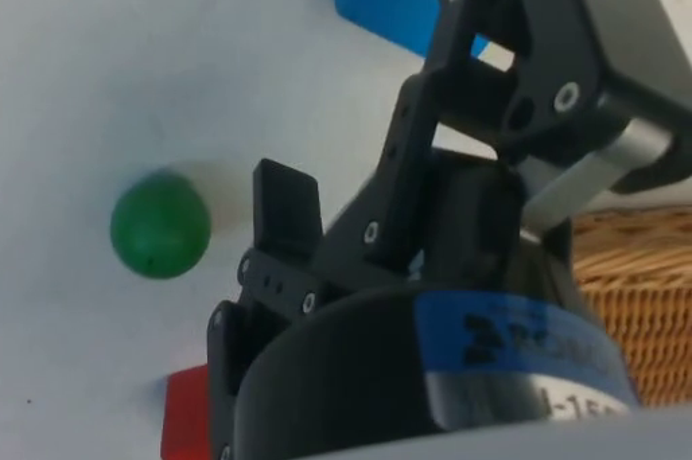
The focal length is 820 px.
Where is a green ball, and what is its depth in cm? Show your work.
Pixel: (160, 218)
Edges: (119, 256), (203, 200)
Size in pixels = sqrt((203 - 119)^2 + (256 - 200)^2) = 101 px
True size ≈ 4.2 cm
Depth = focal length * true size / size in pixels = 820 * 4.2 / 101 = 34.1 cm
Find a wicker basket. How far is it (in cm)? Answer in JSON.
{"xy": [633, 254], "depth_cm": 36.3}
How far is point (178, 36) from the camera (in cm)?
31.9
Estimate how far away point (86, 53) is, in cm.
32.3
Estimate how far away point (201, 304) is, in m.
0.415
